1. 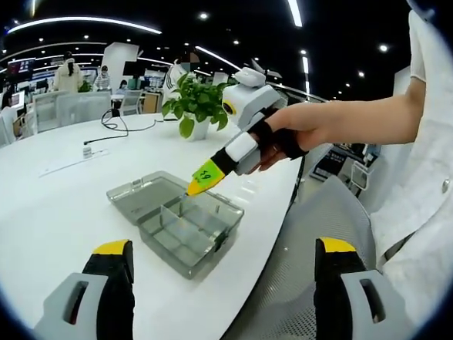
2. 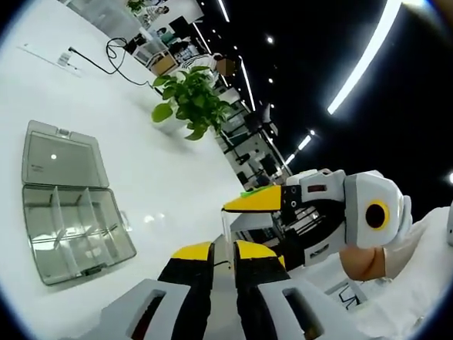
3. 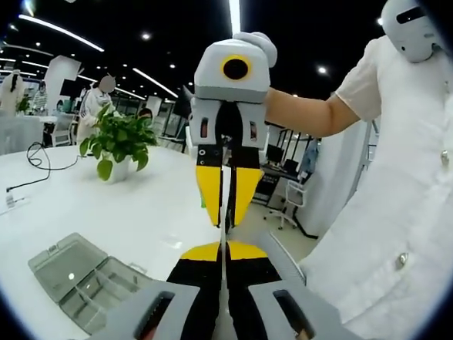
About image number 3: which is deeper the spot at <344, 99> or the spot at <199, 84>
The spot at <344, 99>.

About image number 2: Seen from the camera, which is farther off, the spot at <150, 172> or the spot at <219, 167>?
The spot at <219, 167>.

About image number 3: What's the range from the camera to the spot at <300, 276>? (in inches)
7.0 inches.

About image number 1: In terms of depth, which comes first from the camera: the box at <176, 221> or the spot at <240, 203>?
The box at <176, 221>.

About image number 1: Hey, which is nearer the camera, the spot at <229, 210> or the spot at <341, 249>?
The spot at <341, 249>.

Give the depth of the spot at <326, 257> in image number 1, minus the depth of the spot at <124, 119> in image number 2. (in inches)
-13.8 inches.

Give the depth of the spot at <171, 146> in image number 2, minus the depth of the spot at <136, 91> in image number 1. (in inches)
-75.1 inches.

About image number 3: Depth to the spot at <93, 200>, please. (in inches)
15.7 inches.

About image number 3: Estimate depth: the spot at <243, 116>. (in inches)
6.3 inches.

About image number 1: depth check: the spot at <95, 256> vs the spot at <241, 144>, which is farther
The spot at <241, 144>.

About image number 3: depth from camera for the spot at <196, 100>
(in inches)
6.4 inches.

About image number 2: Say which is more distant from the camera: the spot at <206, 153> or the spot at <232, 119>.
The spot at <232, 119>.

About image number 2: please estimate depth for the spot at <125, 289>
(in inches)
6.6 inches.

